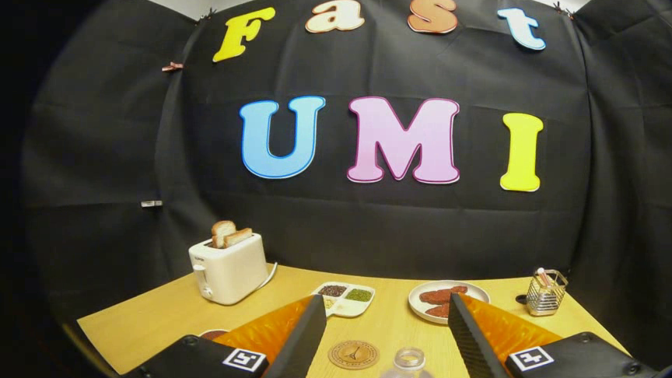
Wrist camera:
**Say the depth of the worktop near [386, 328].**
Approx. 419 millimeters

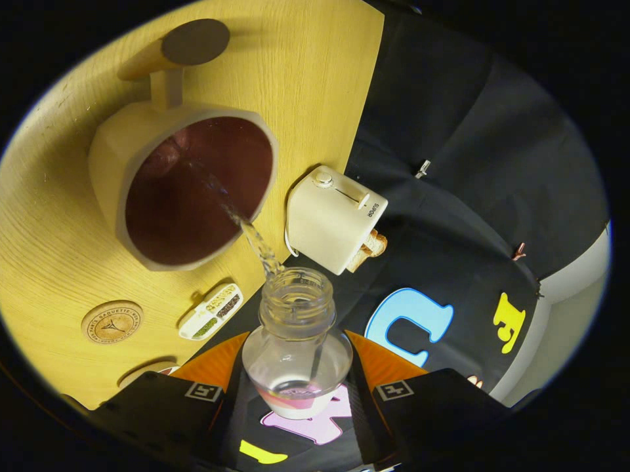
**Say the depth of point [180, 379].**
Approx. 57 millimeters

